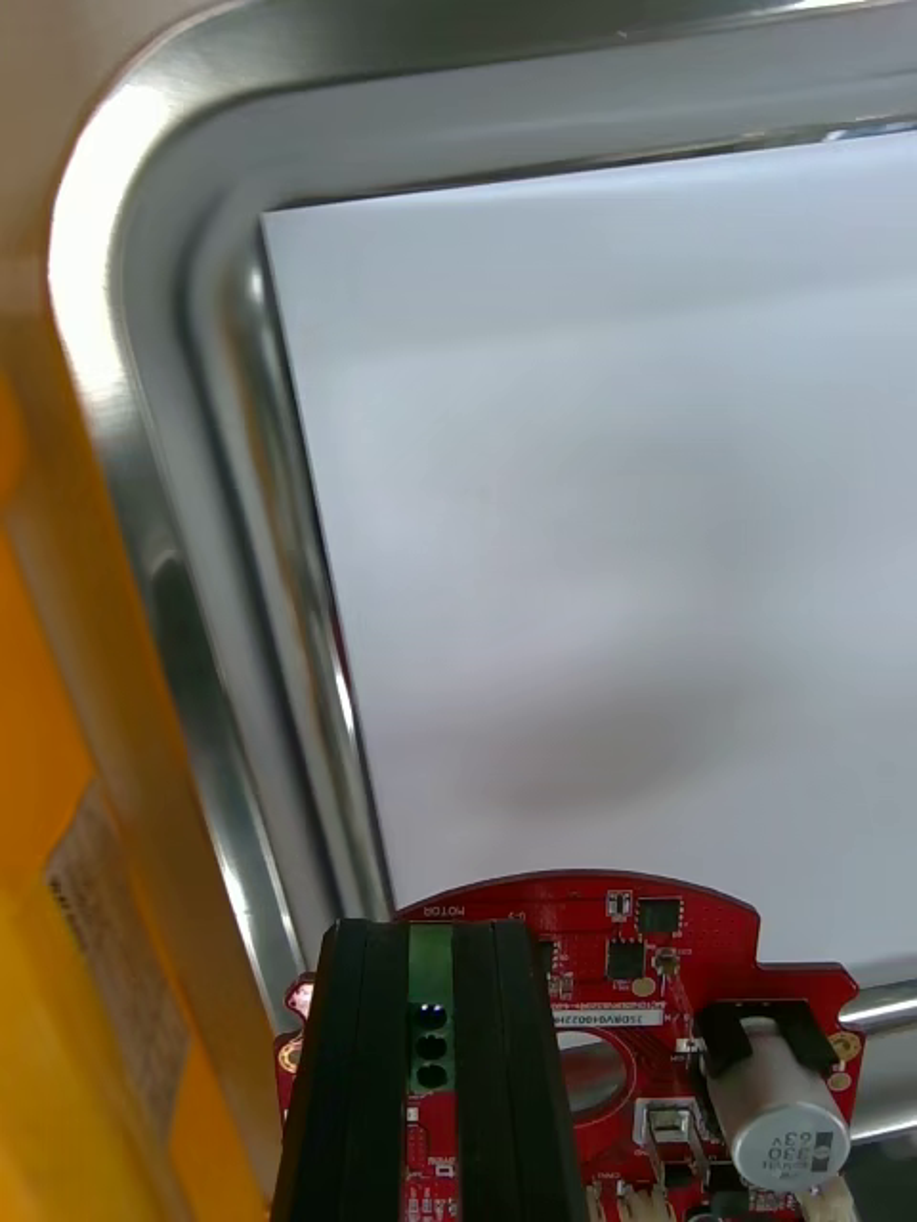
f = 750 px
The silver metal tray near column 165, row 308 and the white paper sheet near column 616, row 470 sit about 9 centimeters from each other.
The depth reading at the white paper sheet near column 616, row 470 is 15 centimeters.
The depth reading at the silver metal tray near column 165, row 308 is 12 centimeters.
